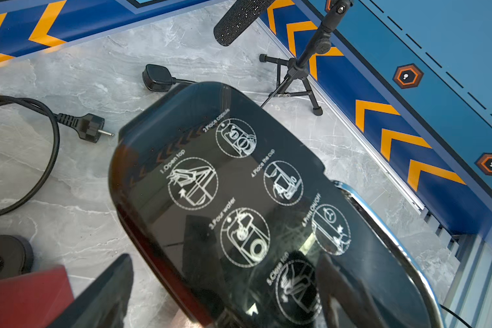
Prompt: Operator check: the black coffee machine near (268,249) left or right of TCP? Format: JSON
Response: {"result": "right"}

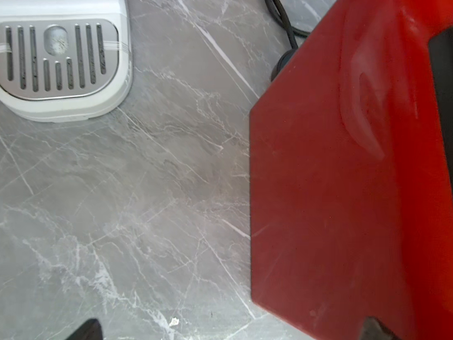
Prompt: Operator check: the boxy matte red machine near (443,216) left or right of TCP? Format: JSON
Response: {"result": "right"}

